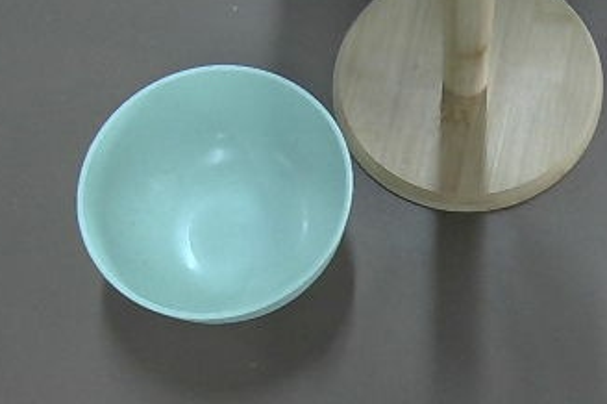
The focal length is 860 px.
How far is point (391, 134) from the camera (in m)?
0.468
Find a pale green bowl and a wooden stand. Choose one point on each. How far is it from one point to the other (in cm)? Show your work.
Pale green bowl: pixel (215, 182), depth ≈ 46.0 cm
Wooden stand: pixel (467, 75), depth ≈ 45.0 cm
Difference in the image plane ≈ 14.5 cm
Depth difference = 46.0 - 45.0 = 1.0 cm
Straight-line distance = √(difference in the image plane² + depth difference²) = √(14.5² + 1.0²) = 14.5 cm
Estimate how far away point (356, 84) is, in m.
0.477
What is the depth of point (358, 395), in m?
0.439
